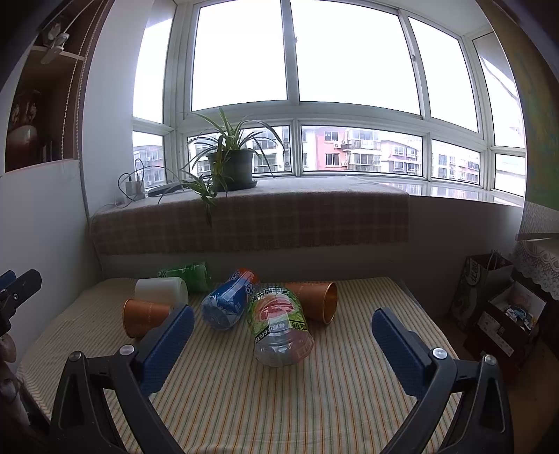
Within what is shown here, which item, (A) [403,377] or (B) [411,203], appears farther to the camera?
(B) [411,203]

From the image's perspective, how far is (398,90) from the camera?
43.03 inches

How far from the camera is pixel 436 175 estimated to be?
1.319 meters

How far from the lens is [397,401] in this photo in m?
0.185

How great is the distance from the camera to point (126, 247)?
1.670 ft

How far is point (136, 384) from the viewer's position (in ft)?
0.151

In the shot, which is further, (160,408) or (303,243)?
(303,243)

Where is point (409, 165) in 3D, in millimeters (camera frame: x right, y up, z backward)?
(933, 554, -1301)

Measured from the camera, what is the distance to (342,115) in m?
1.128

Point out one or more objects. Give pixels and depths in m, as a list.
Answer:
- blue bottle (229, 302): 0.333 m
- pink-green label (280, 323): 0.252 m

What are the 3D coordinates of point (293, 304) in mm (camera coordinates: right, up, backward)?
(17, -89, -298)

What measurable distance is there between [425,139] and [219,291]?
5.561 feet

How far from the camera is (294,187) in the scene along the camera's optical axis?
0.558 meters

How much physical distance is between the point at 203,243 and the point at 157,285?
0.184 metres

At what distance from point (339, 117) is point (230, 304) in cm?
125.9

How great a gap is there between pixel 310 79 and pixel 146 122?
0.990 meters

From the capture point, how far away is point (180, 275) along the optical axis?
420mm

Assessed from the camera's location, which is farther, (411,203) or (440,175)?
(440,175)
